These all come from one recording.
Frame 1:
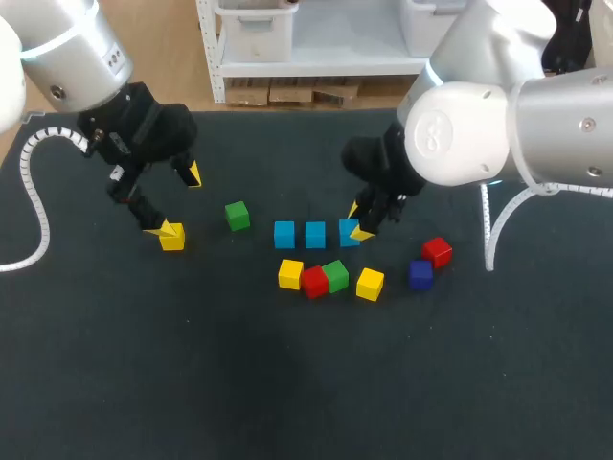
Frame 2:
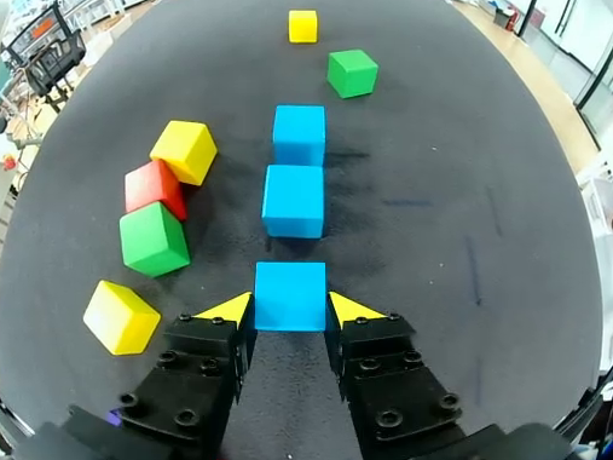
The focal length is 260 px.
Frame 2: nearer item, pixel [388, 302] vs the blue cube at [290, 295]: The blue cube at [290, 295].
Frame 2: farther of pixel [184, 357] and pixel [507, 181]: Pixel [507, 181].
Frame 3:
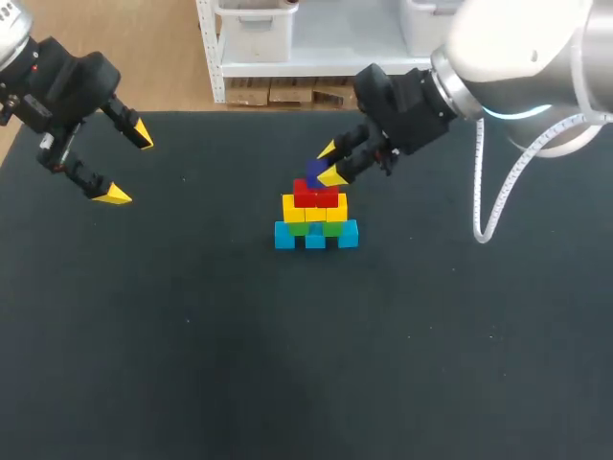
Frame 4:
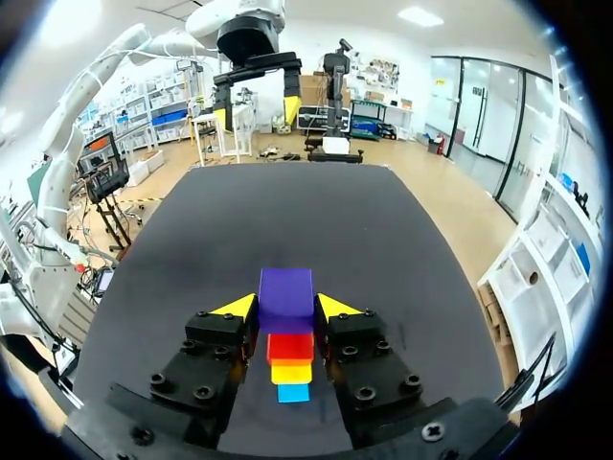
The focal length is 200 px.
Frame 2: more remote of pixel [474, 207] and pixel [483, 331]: Pixel [474, 207].
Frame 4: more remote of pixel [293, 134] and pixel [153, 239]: Pixel [293, 134].
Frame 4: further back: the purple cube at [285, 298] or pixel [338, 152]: Pixel [338, 152].
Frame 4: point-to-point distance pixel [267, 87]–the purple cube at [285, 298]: 162.6 in.
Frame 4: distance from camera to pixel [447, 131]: 127.2 in.
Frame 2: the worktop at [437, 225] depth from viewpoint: 6.0 in.
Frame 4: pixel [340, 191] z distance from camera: 19.1 in.
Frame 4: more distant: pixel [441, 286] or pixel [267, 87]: Pixel [267, 87].
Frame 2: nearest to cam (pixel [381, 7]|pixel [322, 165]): Pixel [322, 165].
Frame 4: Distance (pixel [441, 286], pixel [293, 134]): 149.7 in.
